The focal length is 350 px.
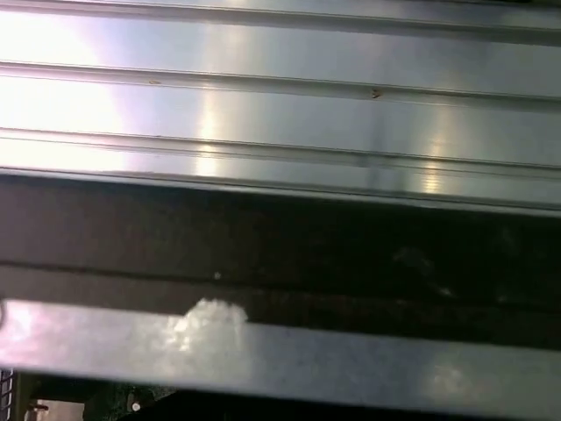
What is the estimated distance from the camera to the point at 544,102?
0.667 ft

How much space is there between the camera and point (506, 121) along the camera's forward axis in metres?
0.204

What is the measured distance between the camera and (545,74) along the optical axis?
0.203m

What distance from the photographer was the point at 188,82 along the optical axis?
8.20 inches

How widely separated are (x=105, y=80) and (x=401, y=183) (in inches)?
7.46

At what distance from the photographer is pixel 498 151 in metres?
0.204

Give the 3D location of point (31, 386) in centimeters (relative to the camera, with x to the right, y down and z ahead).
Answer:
(-11.2, 7.8, 15.6)

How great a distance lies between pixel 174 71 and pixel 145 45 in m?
0.024

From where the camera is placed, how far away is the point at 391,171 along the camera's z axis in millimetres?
208

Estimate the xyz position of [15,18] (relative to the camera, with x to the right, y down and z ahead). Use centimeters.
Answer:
(-15.9, -11.8, 20.8)

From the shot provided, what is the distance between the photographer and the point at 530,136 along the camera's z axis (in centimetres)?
20.3

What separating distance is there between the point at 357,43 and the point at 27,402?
25.0cm

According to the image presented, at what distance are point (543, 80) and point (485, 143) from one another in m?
0.050

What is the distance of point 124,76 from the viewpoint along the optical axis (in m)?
0.208

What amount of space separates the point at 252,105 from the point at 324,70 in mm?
48

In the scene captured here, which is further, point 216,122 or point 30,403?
point 216,122

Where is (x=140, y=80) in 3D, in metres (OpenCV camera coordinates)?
(-0.083, -0.081, 0.208)

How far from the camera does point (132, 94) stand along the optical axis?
0.685ft

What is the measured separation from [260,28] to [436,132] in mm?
122

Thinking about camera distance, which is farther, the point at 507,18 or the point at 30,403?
the point at 507,18
